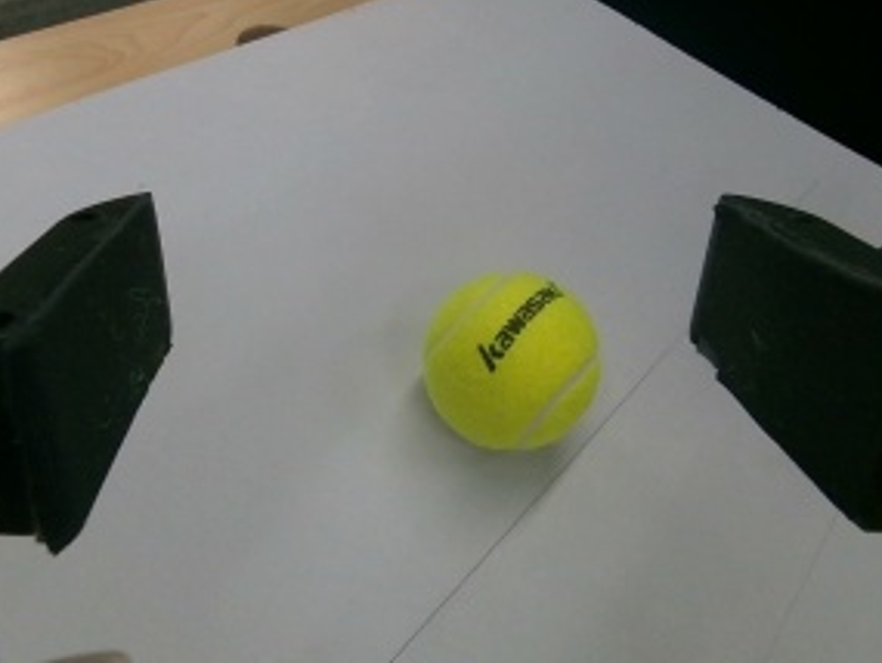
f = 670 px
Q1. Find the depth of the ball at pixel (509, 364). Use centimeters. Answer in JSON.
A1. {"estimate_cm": 22.2}

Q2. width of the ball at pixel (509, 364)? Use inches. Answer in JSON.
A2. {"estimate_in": 2.4}

